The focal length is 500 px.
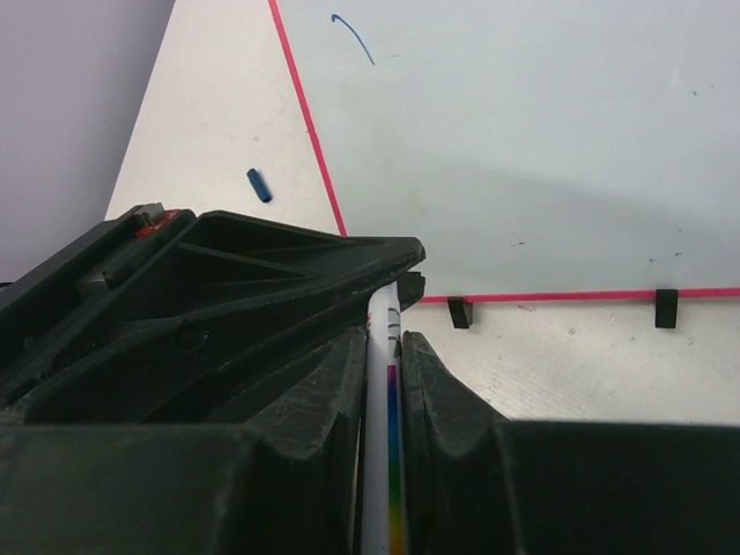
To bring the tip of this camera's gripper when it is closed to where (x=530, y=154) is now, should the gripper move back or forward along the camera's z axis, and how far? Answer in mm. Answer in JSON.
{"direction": "forward", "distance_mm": 181}

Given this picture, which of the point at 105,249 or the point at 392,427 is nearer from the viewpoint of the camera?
the point at 392,427

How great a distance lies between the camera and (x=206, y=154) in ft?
2.024

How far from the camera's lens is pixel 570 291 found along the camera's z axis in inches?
14.28

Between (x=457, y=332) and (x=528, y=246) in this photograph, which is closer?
(x=528, y=246)

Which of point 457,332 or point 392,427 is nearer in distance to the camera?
point 392,427

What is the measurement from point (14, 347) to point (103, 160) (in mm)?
699

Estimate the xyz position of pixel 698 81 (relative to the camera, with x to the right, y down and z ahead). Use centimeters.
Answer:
(18.4, -11.0, 27.0)

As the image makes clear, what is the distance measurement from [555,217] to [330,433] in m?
0.309

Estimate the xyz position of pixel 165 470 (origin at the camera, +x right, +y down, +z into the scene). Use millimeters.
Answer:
(-13, 12, 31)

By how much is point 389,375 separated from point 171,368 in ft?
0.187

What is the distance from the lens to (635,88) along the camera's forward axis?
285mm

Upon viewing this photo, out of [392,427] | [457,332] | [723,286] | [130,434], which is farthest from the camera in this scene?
[457,332]

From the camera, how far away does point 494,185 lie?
1.156 ft

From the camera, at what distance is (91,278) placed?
147mm

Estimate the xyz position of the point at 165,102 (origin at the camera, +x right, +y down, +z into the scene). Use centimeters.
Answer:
(-26.6, -22.9, 66.5)

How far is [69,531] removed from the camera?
30 mm

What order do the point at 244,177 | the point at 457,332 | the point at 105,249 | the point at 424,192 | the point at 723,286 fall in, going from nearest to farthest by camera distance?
the point at 105,249
the point at 723,286
the point at 424,192
the point at 457,332
the point at 244,177

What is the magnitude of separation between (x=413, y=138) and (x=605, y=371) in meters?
0.227

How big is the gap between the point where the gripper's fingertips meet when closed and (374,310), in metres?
0.009

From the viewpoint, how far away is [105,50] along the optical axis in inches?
26.59

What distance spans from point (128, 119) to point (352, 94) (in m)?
0.501

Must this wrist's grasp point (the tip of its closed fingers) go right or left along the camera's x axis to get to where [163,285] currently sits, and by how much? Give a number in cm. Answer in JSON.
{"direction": "left", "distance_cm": 6.7}

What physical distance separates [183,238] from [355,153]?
0.796 ft

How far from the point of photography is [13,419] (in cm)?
10.5

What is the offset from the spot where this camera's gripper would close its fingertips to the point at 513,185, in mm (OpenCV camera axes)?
(97, -82, 196)

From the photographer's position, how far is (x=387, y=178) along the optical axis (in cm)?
38.9
